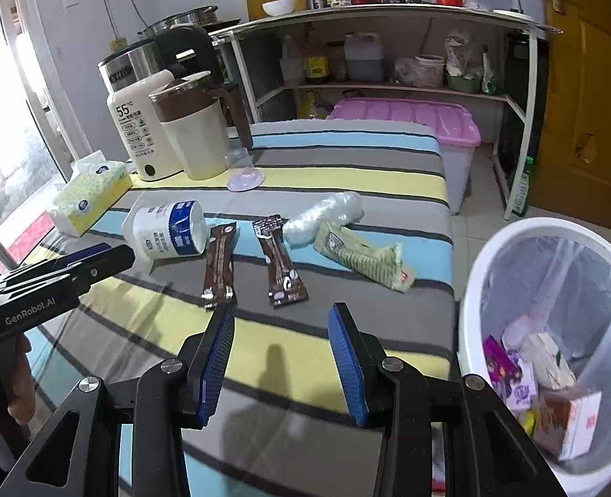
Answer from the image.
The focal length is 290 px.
The spot at pixel 229,9 sits deeper in the scene than the spot at pixel 346,167, by 0.70 metres.
The spot at pixel 266,479 lies at roughly 0.12 metres from the camera.
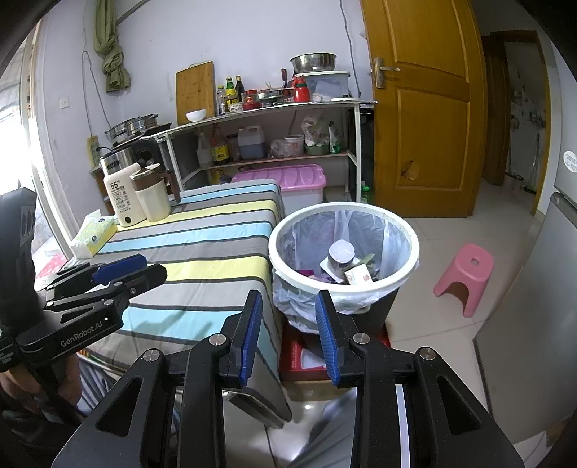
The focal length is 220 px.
The spot at pixel 306,227 lies at roughly 0.44 metres from the camera.
